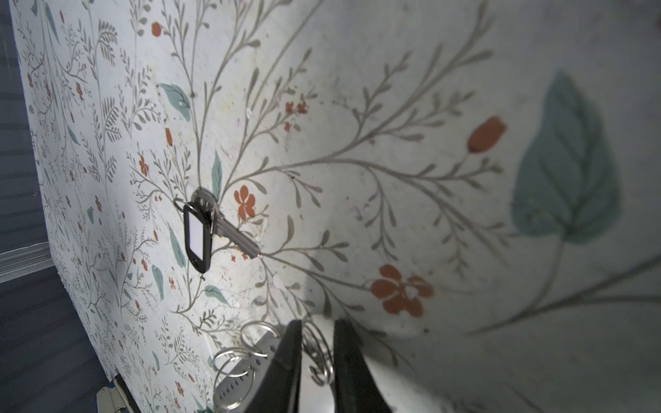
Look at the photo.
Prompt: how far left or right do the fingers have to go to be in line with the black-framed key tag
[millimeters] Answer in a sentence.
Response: The side-to-side move that centers the gripper on the black-framed key tag is 59 millimeters to the left.

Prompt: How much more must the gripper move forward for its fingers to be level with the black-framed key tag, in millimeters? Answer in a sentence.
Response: The forward offset of the black-framed key tag from the gripper's fingertips along the gripper's axis is 46 millimeters.

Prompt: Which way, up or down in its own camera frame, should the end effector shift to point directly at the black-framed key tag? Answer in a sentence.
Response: From the wrist cam's viewpoint, getting the tool on the black-framed key tag means going up.

